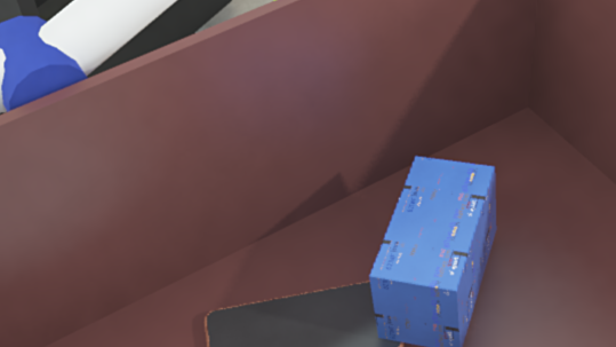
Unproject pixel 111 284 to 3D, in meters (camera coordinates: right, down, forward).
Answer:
(-0.150, 0.085, 0.816)

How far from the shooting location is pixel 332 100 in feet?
2.68

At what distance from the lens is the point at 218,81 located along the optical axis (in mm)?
746

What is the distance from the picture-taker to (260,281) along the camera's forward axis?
846 millimetres

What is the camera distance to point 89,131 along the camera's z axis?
2.342ft

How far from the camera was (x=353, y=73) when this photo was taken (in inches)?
31.97

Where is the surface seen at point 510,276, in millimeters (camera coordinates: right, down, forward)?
(158, 80, 827)

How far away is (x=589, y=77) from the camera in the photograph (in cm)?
85.1

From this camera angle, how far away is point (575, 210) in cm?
86.8

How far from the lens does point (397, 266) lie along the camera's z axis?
74.2 centimetres

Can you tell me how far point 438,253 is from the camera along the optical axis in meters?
0.75
